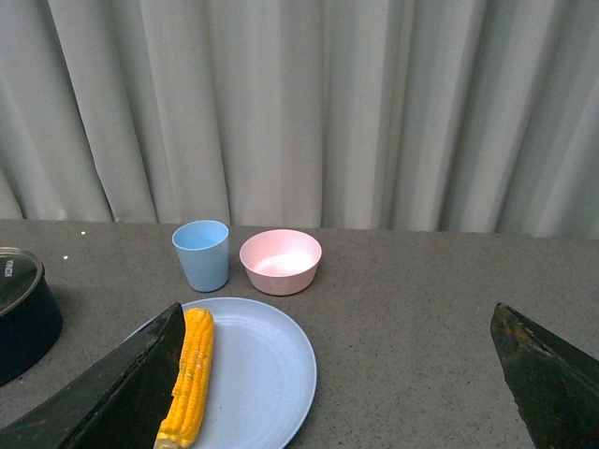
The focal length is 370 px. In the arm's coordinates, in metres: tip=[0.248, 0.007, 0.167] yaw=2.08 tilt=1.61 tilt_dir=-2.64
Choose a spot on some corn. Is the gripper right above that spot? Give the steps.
Corn: pixel (180, 427)
Where the gripper would land: below the picture
Error right in the picture ≈ -0.118 m
Error up in the picture ≈ 0.125 m
Picture right, in the arm's axes = (cos(yaw), sin(yaw)) = (cos(2.08), sin(2.08)) = (-0.487, 0.873)
Picture up, in the arm's axes = (-sin(yaw), cos(yaw)) = (-0.873, -0.487)
Move = error right × picture right + error up × picture up = -0.118 × (-0.487, 0.873) + 0.125 × (-0.873, -0.487) = (-0.052, -0.164) m
New position = tip + move = (0.248, 0.007) + (-0.052, -0.164) = (0.196, -0.157) m
Length of the move = √((-0.052)² + (-0.164)²) = 0.172 m
Lined up (within 0.02 m)? 0.172 ≥ 0.02, so no
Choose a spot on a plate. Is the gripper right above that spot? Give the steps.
Plate: pixel (263, 376)
Where the gripper would land: below the picture
Error right in the picture ≈ -0.055 m
Error up in the picture ≈ 0.208 m
Picture right, in the arm's axes = (cos(yaw), sin(yaw)) = (cos(2.08), sin(2.08)) = (-0.487, 0.873)
Picture up, in the arm's axes = (-sin(yaw), cos(yaw)) = (-0.873, -0.487)
Move = error right × picture right + error up × picture up = -0.055 × (-0.487, 0.873) + 0.208 × (-0.873, -0.487) = (-0.155, -0.149) m
New position = tip + move = (0.248, 0.007) + (-0.155, -0.149) = (0.093, -0.142) m
Length of the move = √((-0.155)² + (-0.149)²) = 0.215 m
Lined up (within 0.02 m)? 0.215 ≥ 0.02, so no
